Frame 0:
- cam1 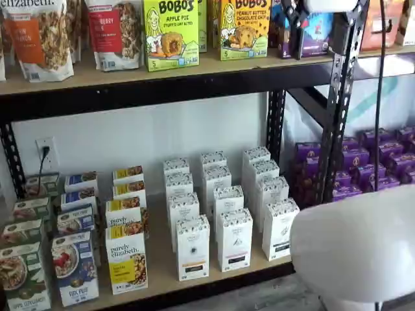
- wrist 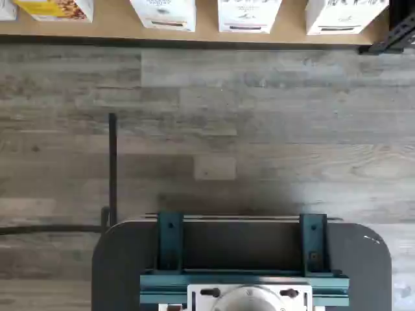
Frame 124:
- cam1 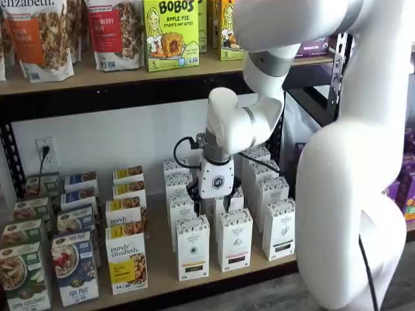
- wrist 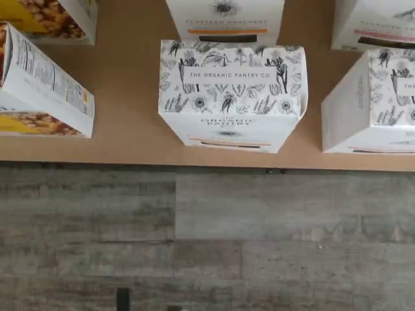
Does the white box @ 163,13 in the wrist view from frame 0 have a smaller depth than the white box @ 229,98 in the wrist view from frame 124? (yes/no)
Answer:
No
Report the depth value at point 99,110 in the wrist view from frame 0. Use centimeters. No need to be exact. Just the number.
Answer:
99
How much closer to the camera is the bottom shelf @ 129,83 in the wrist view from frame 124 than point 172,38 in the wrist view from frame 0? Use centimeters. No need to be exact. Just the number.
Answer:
40
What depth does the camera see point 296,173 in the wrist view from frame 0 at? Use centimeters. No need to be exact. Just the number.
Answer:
99
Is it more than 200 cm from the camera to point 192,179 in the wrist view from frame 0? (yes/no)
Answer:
No
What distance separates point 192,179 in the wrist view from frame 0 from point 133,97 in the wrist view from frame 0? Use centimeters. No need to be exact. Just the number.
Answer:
26
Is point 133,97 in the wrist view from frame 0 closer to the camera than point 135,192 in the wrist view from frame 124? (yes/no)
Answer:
No
